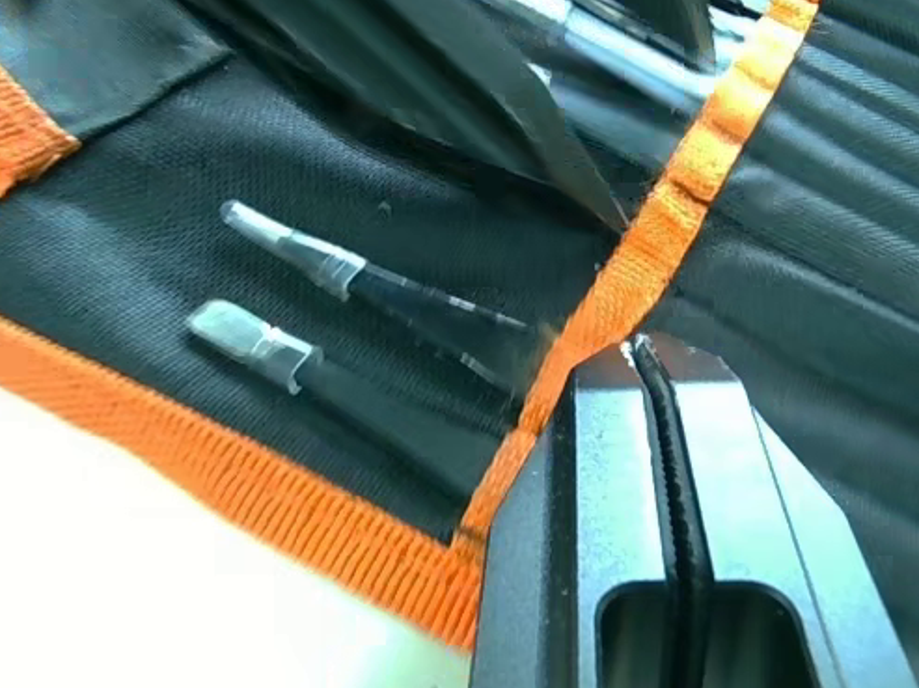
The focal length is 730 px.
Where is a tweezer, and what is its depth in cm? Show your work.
Location: (493, 344)
Edge pixels: (240, 201), (533, 368)
Span in the image = sqrt((533 - 240)^2 + (368 - 201)^2) = 337 px
Actual span ≈ 5.2 cm
Distance = focal length * actual span / span in the image = 730 * 5.2 / 337 = 11.3 cm
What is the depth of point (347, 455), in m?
0.097
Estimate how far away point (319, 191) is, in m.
0.114
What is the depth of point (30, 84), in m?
0.108
